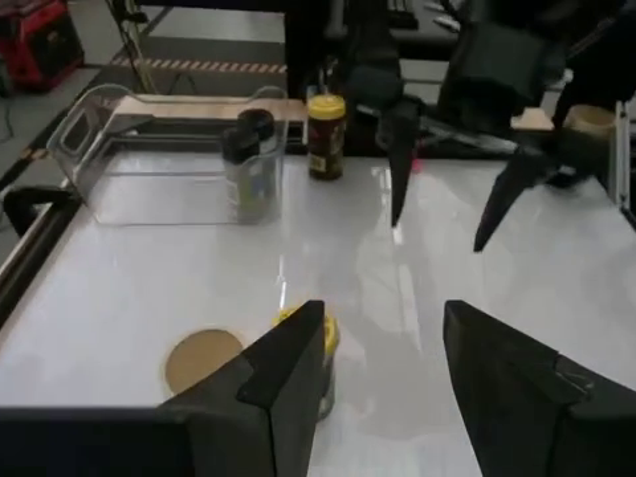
The distance between the lens and pixel (88, 269) is 489mm.
The distance from the camera to pixel (608, 346) is 411mm.
Taking pixel (62, 361) as the reference, pixel (0, 88) is farther away by 2092mm.
Pixel (362, 239) is at a depth of 526mm.
